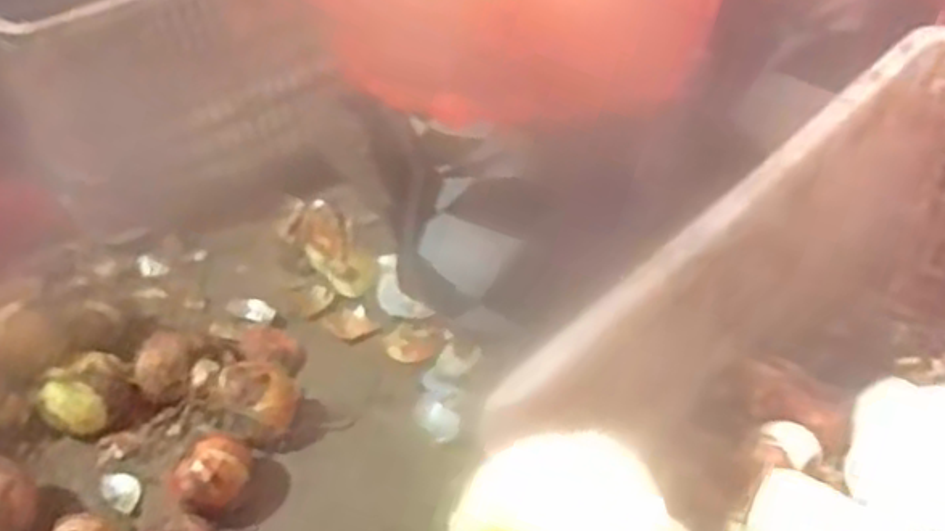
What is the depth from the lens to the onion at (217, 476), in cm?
93.9
